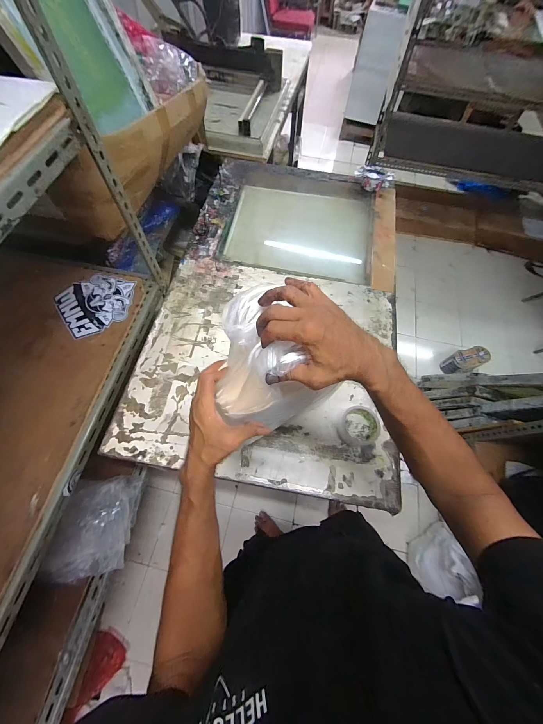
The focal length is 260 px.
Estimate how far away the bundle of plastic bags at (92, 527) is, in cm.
82.1
